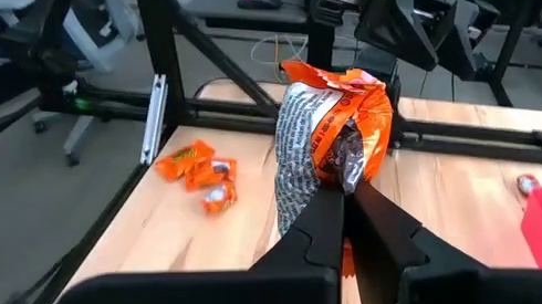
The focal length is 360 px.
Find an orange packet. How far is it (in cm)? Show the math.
Position in the image: (180, 161)
Edge pixels: (160, 174), (208, 146)
Span in pixels = sqrt((208 - 160)**2 + (174 - 146)**2) = 56 px
True span ~ 8.9 cm
Depth = focal length * true span / span in pixels = 360 * 8.9 / 56 = 57.2 cm
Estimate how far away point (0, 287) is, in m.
1.243
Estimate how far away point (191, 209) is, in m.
0.530
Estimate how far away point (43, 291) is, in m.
0.418
